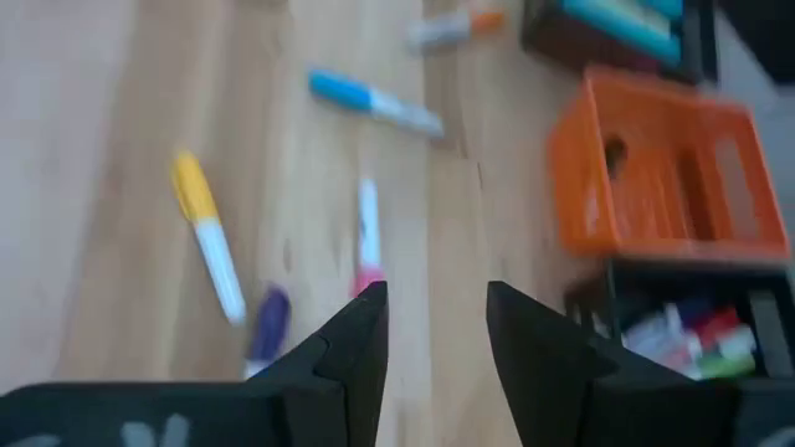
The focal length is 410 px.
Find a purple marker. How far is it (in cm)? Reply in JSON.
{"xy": [275, 309], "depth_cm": 19.9}
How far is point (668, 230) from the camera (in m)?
0.306
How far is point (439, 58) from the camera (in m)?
0.282
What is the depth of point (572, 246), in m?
0.262
